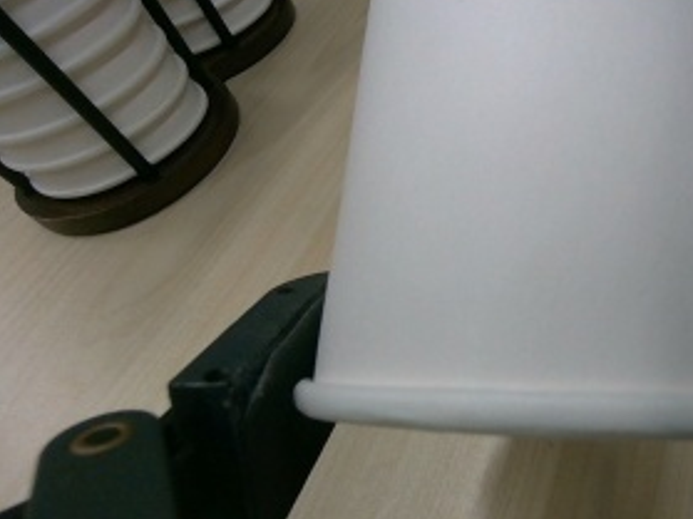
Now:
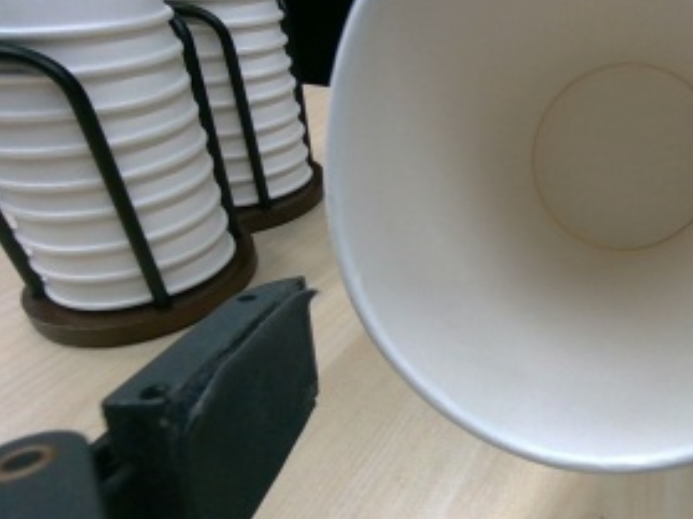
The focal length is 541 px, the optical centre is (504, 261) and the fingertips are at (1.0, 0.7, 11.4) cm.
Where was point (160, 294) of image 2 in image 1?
[142, 165]
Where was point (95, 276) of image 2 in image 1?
[69, 159]
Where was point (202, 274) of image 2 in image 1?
[178, 135]
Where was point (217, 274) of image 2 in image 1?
[195, 132]
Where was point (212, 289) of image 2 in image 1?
[195, 148]
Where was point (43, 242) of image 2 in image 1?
out of view
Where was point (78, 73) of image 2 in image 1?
out of view
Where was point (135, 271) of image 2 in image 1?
[105, 146]
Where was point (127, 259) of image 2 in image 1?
[91, 136]
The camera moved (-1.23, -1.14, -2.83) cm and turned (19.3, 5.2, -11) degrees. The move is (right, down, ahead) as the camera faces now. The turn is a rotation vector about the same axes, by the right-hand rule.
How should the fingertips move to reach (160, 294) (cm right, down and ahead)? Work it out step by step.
In image 1: (142, 165)
Lens distortion: small
With the camera's turn undone = (142, 165) rotated by (-19.3, -5.2, 11) degrees = (86, 272)
Shift in x = 86 - 160 = -74 px
Pixels from centre = 86 - 504 = -418 px
Depth = (focal length * move right - pixels from centre * move ahead) / shift = (541 * (-1.23) - (-418) * (-2.83)) / (-74) = (-665.43 - 1182.94) / (-74) = -1848.37 / (-74) = 25.0 cm
Right of the camera ~ -16.1 cm
Down from the camera ~ 1.5 cm
Offset = (right, down, depth) - fingertips = (-16.1, 1.5, 25.0) - (1.0, 0.7, 11.4) = (-17.1, 0.8, 13.6) cm
If I closed now, would that point be between the fingertips? no
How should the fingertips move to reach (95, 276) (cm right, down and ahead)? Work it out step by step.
In image 1: (69, 159)
Lens distortion: small
With the camera's turn undone = (69, 159) rotated by (-19.3, -5.2, 11) degrees = (10, 251)
Shift in x = 10 - 95 = -85 px
Pixels from centre = 10 - 504 = -494 px
Depth = (focal length * move right - pixels from centre * move ahead) / shift = (541 * (-1.23) - (-494) * (-2.83)) / (-85) = (-665.43 - 1398.02) / (-85) = -2063.45 / (-85) = 24.3 cm
Right of the camera ~ -18.6 cm
Down from the camera ~ 0.7 cm
Offset = (right, down, depth) - fingertips = (-18.6, 0.7, 24.3) - (1.0, 0.7, 11.4) = (-19.6, 0.0, 12.9) cm
If I closed now, would that point be between the fingertips? no
